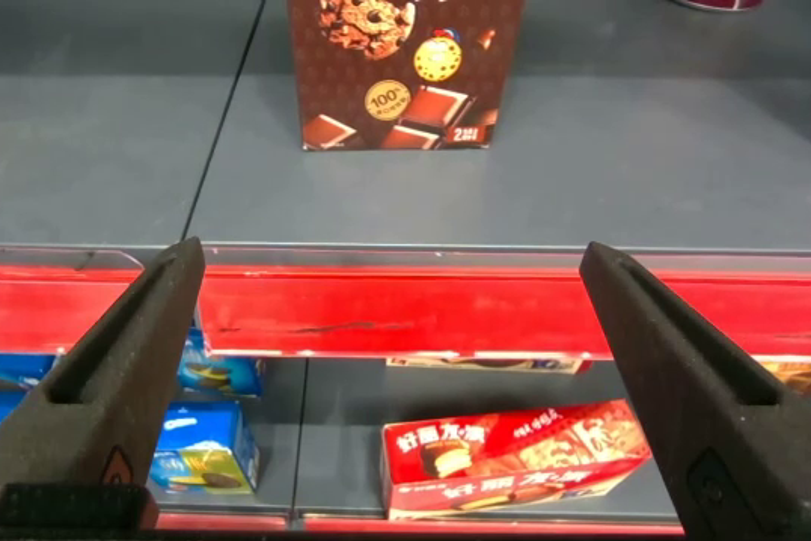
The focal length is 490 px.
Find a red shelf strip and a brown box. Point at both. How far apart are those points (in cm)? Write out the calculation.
Red shelf strip: at (394, 308), depth ≈ 19.3 cm
Brown box: at (400, 76), depth ≈ 20.3 cm
Gap across the image ≈ 9.5 cm
Depth gap = 20.3 − 19.3 = 1.0 cm
Straight-line distance = √(gap across the image² + depth gap²) = √(9.5² + 1.0²) = 9.6 cm
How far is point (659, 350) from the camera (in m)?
0.092
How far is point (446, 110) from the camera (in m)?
0.216
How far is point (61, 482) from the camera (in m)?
0.062
